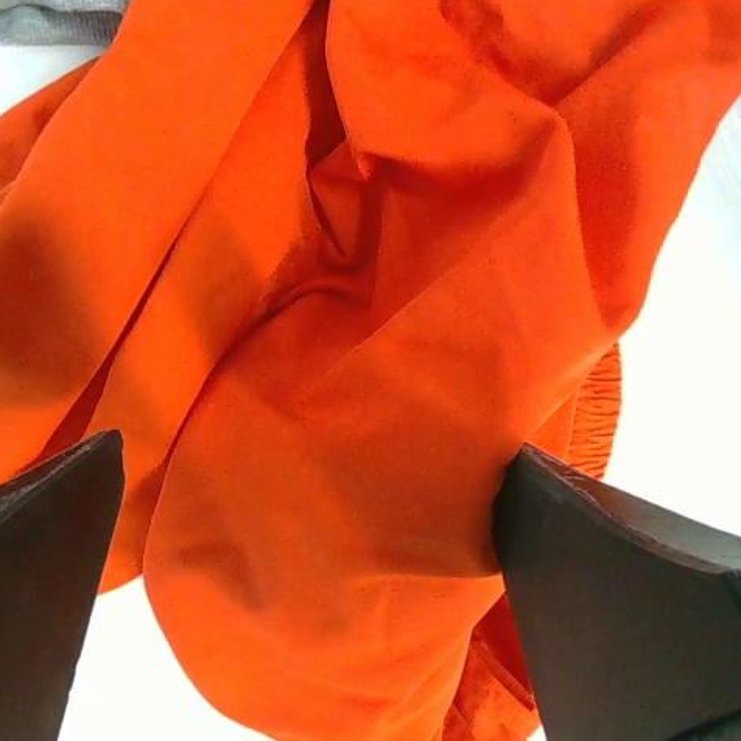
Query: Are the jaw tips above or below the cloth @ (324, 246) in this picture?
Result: below
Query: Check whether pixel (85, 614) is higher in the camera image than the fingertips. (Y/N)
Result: N
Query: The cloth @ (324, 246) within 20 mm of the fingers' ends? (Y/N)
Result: N
